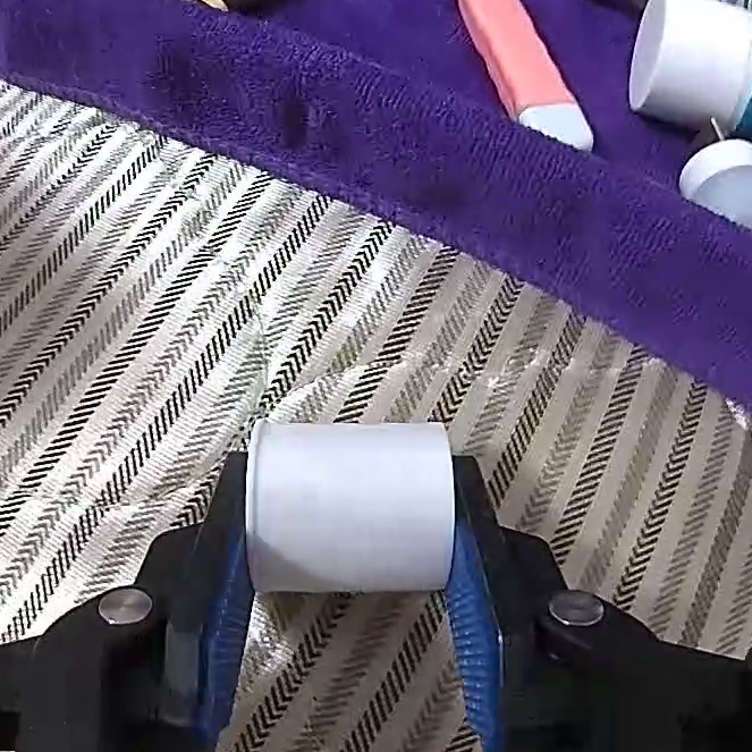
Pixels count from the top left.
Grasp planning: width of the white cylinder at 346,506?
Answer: Looks like 3.1 centimetres.
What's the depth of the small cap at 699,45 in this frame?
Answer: About 14.6 centimetres from the camera.
